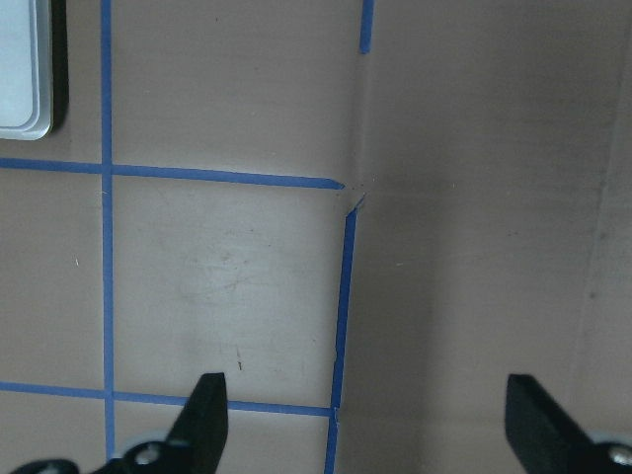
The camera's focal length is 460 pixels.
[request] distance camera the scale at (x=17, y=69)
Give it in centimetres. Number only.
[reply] 40.0
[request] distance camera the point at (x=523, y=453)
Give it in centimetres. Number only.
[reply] 13.2
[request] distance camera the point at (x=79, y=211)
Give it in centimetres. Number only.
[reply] 44.3
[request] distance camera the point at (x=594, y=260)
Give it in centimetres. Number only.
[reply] 44.4
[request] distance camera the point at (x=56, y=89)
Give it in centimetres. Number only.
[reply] 42.3
